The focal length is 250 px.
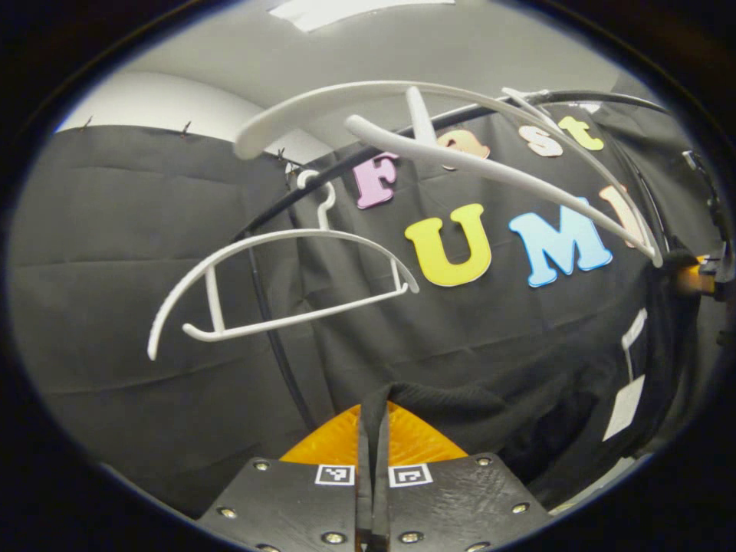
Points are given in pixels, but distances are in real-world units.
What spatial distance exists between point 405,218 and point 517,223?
0.44 meters

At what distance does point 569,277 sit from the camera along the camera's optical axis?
0.65m

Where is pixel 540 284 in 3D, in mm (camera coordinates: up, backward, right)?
(-28, -696, 597)

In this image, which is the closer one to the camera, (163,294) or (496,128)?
(163,294)

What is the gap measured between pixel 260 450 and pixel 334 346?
0.57m

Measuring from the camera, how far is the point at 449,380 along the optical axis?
2.564 feet

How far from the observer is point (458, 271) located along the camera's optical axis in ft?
2.77

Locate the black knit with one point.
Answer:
[508, 414]

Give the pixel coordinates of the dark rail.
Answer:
(570,97)

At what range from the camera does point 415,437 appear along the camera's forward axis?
3.45 inches

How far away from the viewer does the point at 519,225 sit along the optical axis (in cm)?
74.6

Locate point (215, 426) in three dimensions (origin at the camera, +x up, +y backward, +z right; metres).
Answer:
(-0.526, -0.508, -0.476)

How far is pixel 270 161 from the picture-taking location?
108.2cm

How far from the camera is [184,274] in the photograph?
1.993ft

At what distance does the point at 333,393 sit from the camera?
918 millimetres

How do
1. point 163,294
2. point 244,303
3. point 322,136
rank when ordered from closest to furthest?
point 163,294, point 244,303, point 322,136

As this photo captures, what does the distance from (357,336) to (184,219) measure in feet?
2.66

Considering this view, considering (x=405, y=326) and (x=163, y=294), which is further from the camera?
(x=405, y=326)

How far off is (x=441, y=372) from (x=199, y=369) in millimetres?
813
